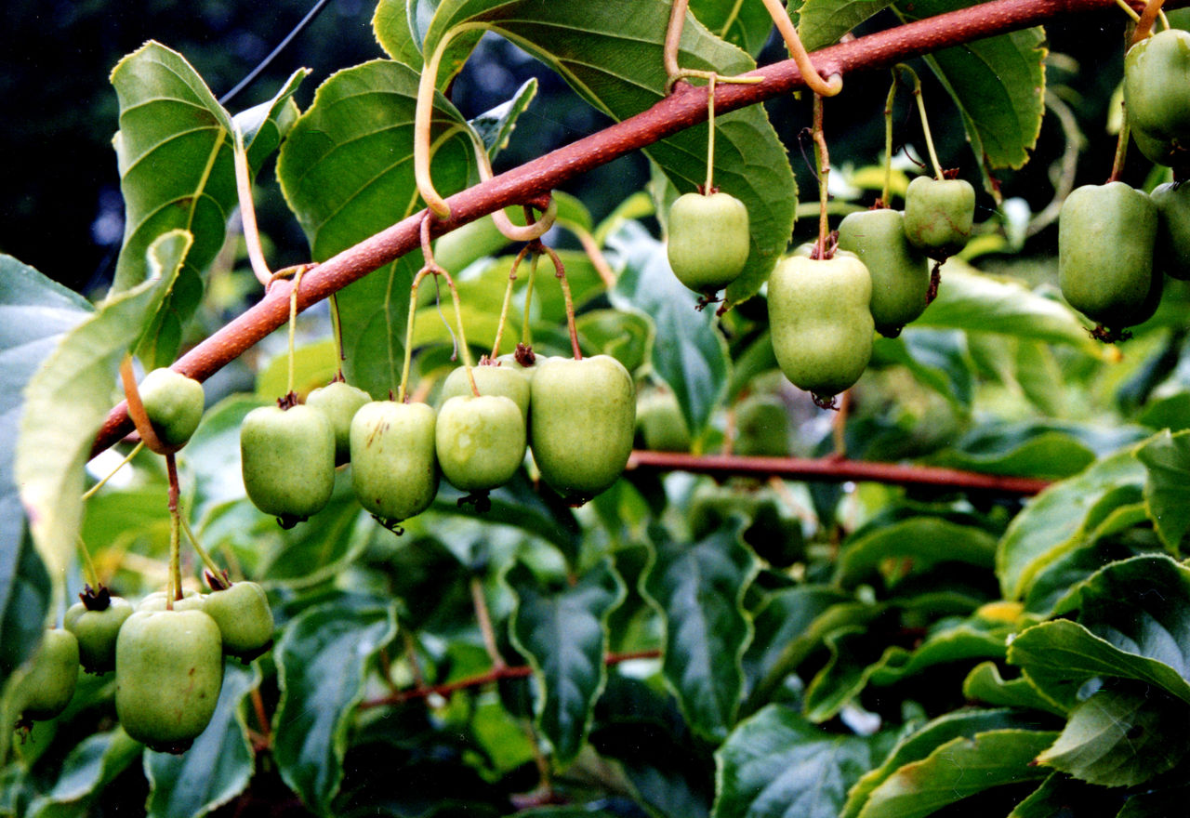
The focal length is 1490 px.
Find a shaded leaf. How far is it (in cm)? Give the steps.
Location: (705, 623)
Edges: (700, 540), (712, 740)
Span in the image = √((712 − 700)² + (740 − 540)²) = 200 px
Real span ≈ 5.4 cm
Distance = focal length × real span / span in the image = 1490 × 5.4 / 200 = 40.2 cm
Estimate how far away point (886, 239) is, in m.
0.290
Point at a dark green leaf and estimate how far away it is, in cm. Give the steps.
Location: (368, 196)
Edges: (368, 63), (370, 391)
Span in the image = √((370 − 368)² + (391 − 63)²) = 328 px
Real span ≈ 7.2 cm
Distance = focal length × real span / span in the image = 1490 × 7.2 / 328 = 32.7 cm
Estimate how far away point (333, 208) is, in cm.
32.6
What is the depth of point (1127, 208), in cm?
27.5
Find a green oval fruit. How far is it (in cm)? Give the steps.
Location: (821, 321)
Edges: (803, 247), (826, 397)
Span in the image = √((826 − 803)² + (397 − 247)²) = 152 px
Real span ≈ 2.8 cm
Distance = focal length × real span / span in the image = 1490 × 2.8 / 152 = 27.4 cm
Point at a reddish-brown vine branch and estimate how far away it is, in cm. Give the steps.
Location: (833, 472)
Edges: (629, 458), (1048, 482)
Span in the image = √((1048 − 629)² + (482 − 458)²) = 420 px
Real span ≈ 12.9 cm
Distance = focal length × real span / span in the image = 1490 × 12.9 / 420 = 45.8 cm
